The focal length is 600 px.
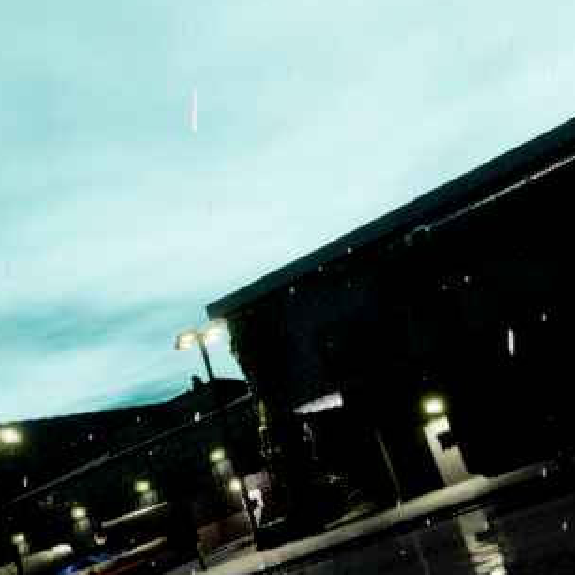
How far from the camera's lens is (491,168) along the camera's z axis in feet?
71.4

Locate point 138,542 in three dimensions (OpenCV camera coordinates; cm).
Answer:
(-920, 1656, 4190)

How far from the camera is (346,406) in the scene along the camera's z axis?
2472 centimetres

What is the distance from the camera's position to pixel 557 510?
13.1m

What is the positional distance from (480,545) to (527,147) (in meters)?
14.4

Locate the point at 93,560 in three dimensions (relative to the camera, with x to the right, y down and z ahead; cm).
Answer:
(-1112, 1634, 3900)

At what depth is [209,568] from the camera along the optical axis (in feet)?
99.1

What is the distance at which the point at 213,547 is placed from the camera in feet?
131

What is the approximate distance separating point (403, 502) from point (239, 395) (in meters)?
22.6

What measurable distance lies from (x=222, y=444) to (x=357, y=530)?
19250mm

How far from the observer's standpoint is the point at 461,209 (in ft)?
72.0

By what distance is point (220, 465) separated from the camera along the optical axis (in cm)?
3902

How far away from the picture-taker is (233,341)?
2769 centimetres

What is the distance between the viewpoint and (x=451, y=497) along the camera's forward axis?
19.7 m

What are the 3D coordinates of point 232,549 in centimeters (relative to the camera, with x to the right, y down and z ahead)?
(-273, 1481, 3554)
